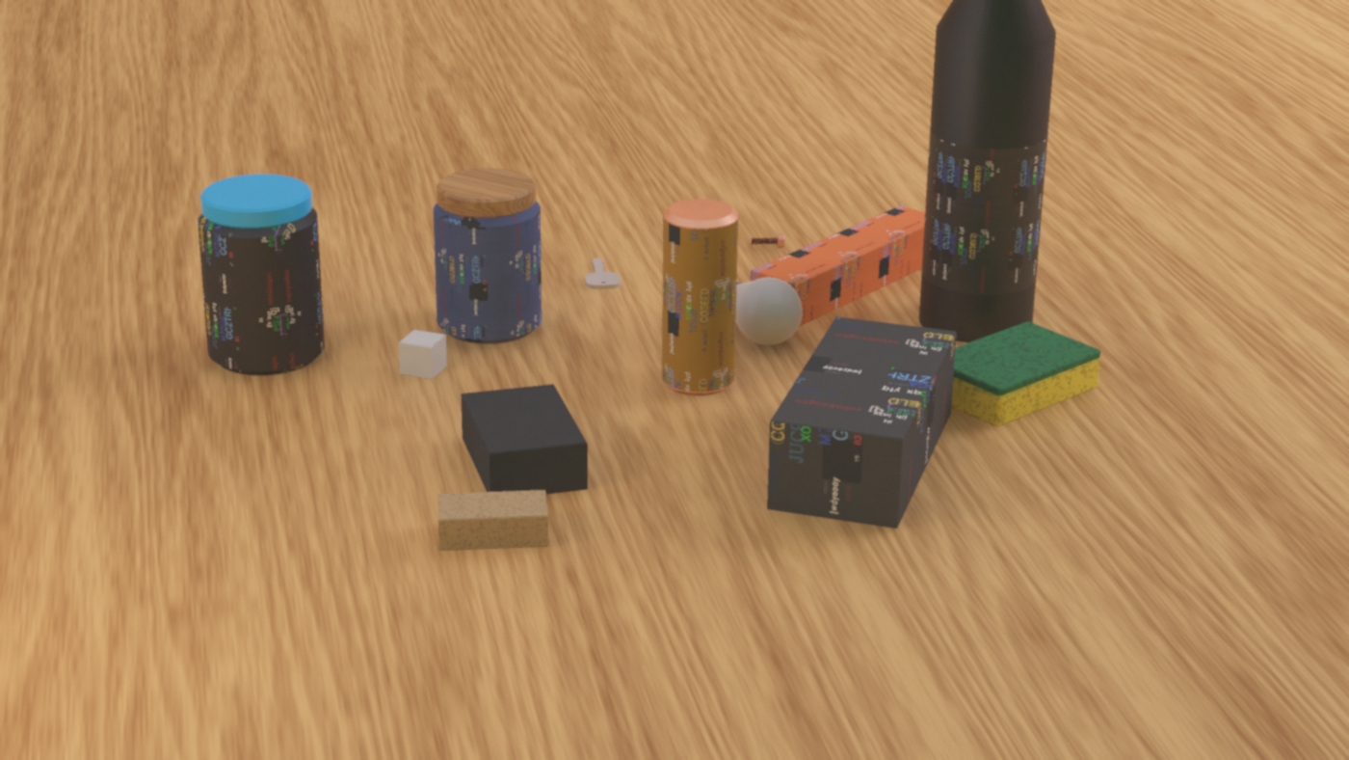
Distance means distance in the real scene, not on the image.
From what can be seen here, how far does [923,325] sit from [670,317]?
24.0 centimetres

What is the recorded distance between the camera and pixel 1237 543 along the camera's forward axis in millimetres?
1466

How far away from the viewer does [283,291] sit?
5.444 ft

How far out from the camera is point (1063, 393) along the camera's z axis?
1.656m

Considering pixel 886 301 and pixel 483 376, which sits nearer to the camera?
pixel 483 376

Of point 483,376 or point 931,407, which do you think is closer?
point 931,407

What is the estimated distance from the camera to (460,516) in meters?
1.439

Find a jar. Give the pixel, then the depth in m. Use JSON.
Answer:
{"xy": [261, 274], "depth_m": 1.648}

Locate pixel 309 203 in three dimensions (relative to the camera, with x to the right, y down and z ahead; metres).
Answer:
(-0.263, -0.127, 1.665)

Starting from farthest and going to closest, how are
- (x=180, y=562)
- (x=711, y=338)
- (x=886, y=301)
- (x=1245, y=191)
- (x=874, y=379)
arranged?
(x=1245, y=191), (x=886, y=301), (x=711, y=338), (x=874, y=379), (x=180, y=562)

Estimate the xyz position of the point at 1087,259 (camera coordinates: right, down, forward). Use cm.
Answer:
(34.3, -10.0, 192.0)

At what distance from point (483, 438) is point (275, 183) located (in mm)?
298

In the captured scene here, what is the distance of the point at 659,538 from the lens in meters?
1.463

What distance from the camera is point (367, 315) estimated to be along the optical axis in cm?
179.2

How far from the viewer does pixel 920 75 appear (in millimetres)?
2401

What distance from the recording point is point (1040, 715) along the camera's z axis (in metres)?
1.279

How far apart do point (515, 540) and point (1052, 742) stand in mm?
373

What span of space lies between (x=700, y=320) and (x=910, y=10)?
3.619 ft

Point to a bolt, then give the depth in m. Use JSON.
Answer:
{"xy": [770, 240], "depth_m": 1.934}
